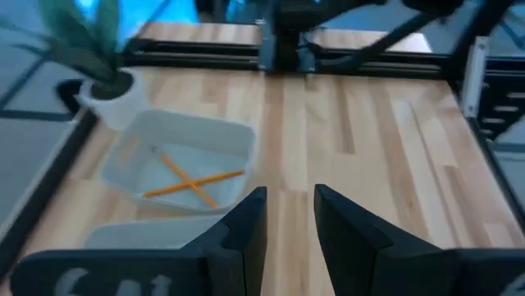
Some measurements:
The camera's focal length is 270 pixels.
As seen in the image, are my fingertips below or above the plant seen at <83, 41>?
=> below
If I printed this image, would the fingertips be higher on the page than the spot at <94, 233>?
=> yes
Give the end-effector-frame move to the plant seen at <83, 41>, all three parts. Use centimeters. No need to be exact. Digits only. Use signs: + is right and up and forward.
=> [-27, +7, +30]
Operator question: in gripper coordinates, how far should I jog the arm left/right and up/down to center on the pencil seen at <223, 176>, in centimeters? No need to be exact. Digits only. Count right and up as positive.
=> [-8, -13]
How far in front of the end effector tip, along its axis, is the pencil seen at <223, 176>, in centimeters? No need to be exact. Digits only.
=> 30
